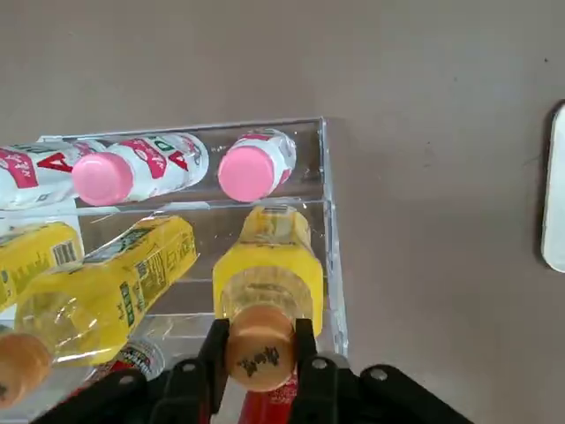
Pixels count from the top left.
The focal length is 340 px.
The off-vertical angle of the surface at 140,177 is 10 degrees.
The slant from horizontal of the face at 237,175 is 2 degrees.
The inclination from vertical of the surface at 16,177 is 12 degrees.
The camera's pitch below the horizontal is 77 degrees.
